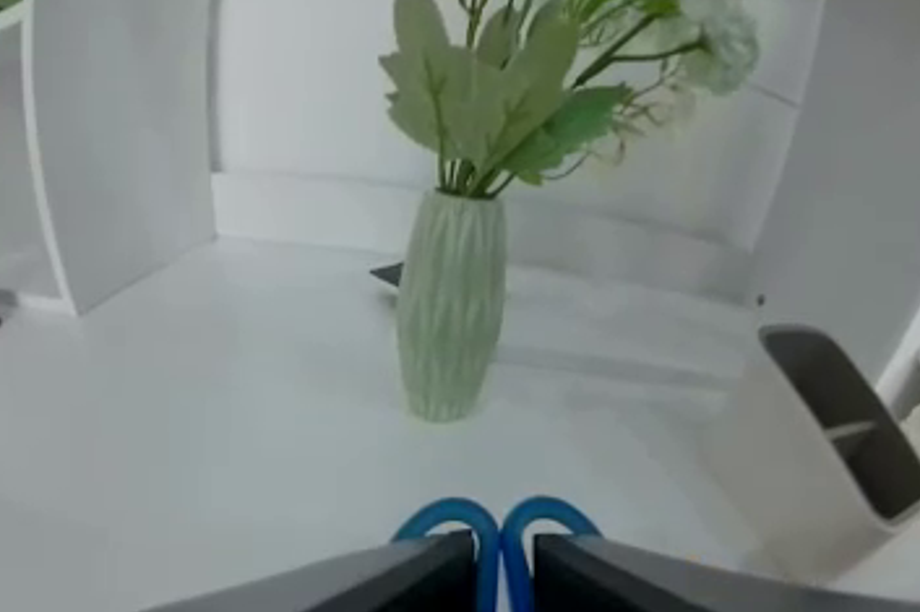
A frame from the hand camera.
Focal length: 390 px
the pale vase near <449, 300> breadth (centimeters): 5.4
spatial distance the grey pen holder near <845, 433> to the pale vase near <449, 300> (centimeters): 22.7
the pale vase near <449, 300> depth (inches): 7.0
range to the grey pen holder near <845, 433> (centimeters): 17.6
